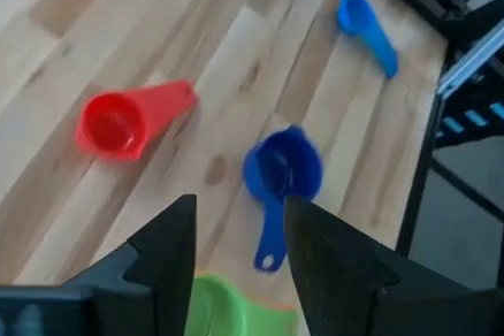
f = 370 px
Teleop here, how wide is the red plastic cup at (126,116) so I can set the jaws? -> 5.8 centimeters
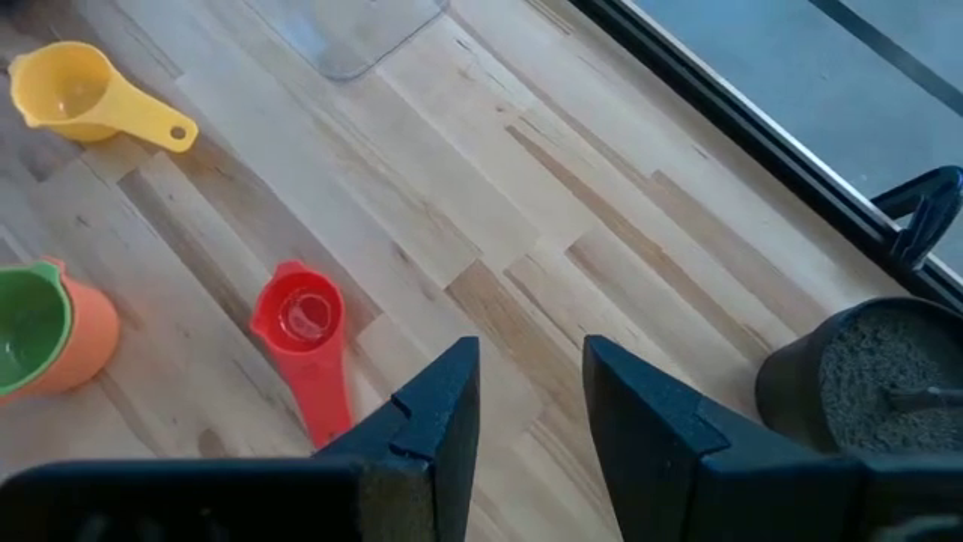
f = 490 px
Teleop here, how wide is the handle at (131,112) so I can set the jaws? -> 3.3 centimeters
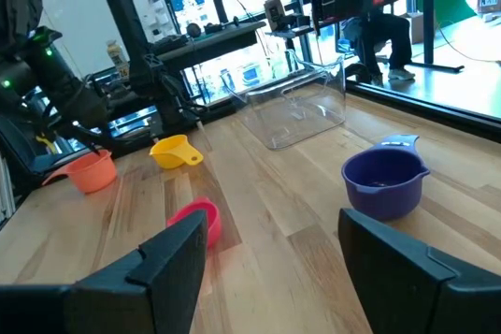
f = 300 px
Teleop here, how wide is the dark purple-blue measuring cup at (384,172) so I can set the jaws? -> 7.4 centimeters
